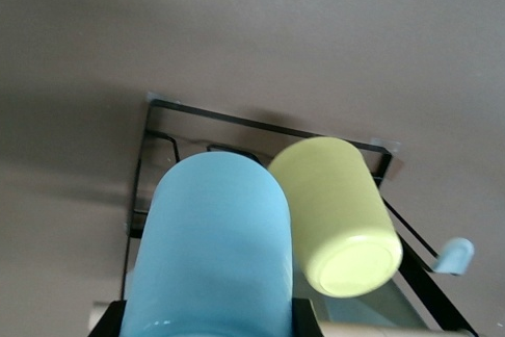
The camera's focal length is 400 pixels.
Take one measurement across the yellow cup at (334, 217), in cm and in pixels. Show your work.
Physical size ≈ 10.6 cm
Opposite edges: (302, 140), (365, 292)
Size in pixels = √((365 − 302)² + (292 − 140)²) = 165 px
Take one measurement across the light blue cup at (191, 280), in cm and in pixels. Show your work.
Physical size ≈ 5.6 cm
Opposite edges: (132, 280), (291, 280)
Size in pixels = 291 − 132 = 159 px
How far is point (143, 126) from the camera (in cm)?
34.1
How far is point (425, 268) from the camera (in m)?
0.28
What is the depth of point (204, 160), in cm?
17.7
